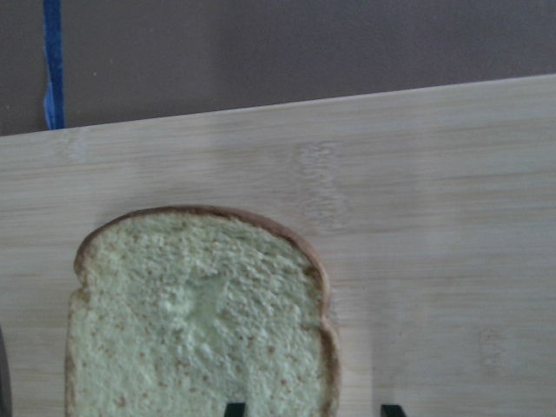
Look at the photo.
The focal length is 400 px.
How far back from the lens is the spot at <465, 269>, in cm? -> 15.8 cm from the camera.
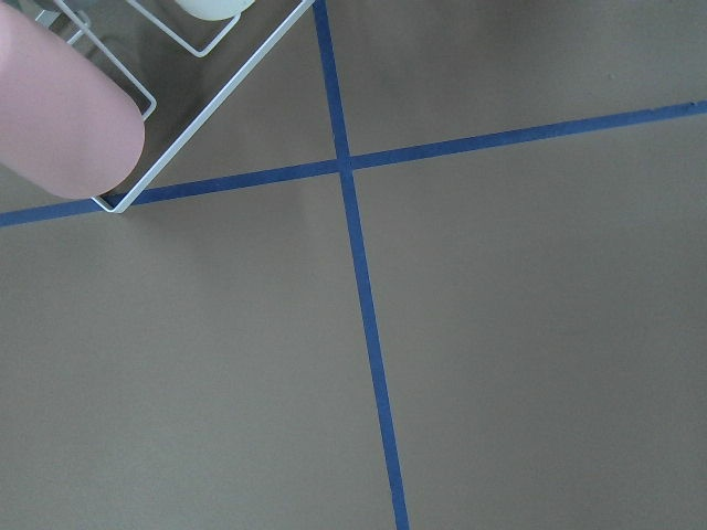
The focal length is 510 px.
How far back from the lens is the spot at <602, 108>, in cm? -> 38.4 cm from the camera.
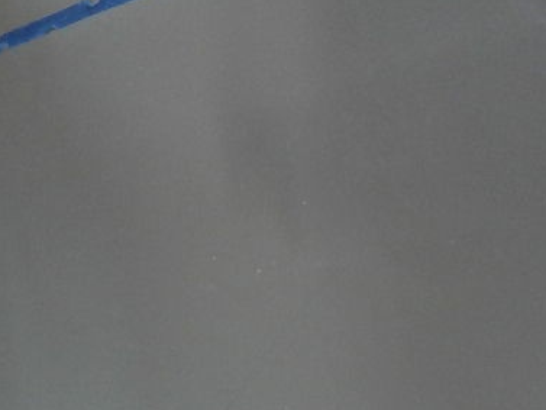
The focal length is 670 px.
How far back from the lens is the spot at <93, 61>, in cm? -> 37.8 cm from the camera.
